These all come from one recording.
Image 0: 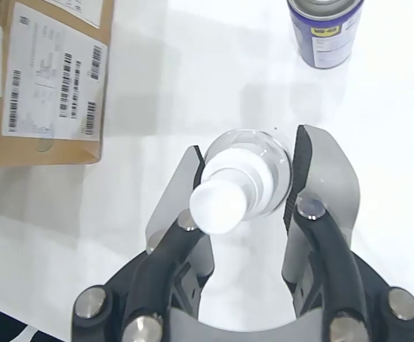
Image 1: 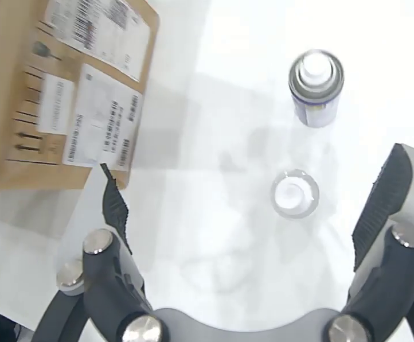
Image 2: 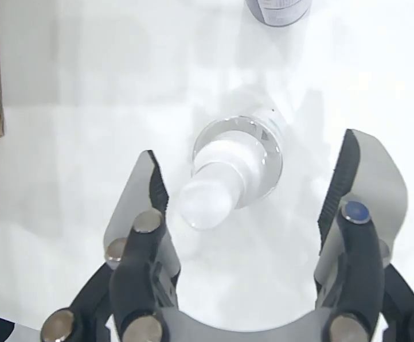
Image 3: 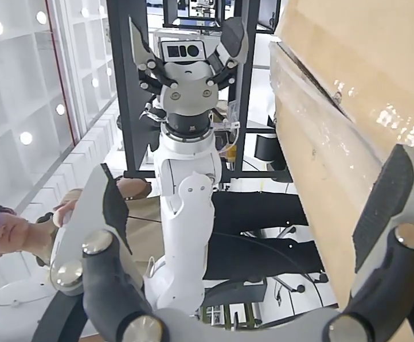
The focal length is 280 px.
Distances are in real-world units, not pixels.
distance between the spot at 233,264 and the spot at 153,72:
0.725 m
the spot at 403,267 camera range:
0.062 m
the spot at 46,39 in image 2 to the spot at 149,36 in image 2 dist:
0.089 m
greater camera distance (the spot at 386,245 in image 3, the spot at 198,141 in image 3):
the spot at 198,141 in image 3
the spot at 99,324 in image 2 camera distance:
0.088 m
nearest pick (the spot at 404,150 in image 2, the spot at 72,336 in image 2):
the spot at 72,336 in image 2
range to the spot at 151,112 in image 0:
0.292 m
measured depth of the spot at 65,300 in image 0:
0.362 m
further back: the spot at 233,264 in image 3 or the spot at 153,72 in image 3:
the spot at 233,264 in image 3
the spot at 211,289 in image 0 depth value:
0.282 m
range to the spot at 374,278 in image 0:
0.073 m
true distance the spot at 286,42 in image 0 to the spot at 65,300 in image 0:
0.367 m
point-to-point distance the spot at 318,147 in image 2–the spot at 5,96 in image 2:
0.269 m
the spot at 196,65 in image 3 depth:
0.346 m
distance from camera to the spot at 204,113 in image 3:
0.371 m
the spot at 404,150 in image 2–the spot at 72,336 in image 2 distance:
0.208 m
